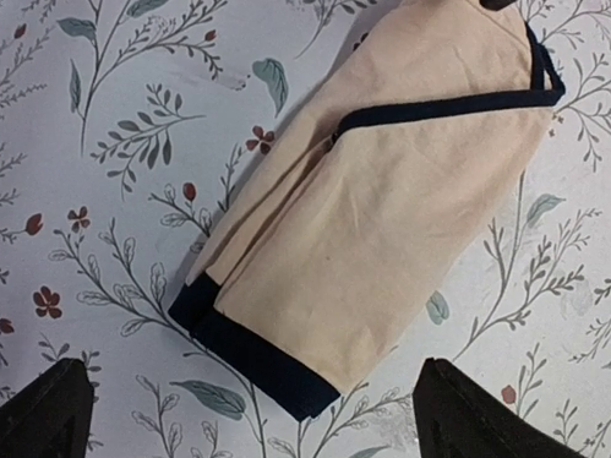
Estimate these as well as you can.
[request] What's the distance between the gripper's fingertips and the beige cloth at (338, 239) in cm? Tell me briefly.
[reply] Distance from the fingertips to the beige cloth: 7.9 cm.
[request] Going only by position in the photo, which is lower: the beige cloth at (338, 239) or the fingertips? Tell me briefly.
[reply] In the photo, the fingertips appear lower than the beige cloth at (338, 239).
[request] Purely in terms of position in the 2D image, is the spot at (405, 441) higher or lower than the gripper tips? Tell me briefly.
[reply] In the 2D image, the spot at (405, 441) appears lower than the gripper tips.
